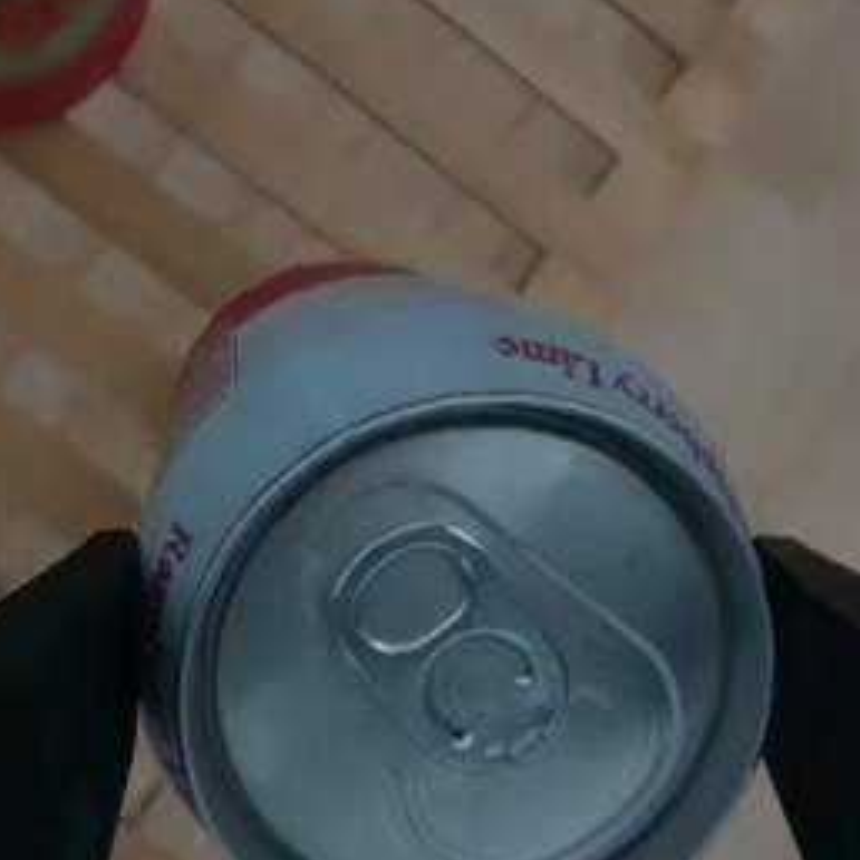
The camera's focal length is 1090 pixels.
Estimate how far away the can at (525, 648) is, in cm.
9.7
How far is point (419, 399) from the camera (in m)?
0.088
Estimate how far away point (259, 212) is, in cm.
22.4
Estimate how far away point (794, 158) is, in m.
0.419
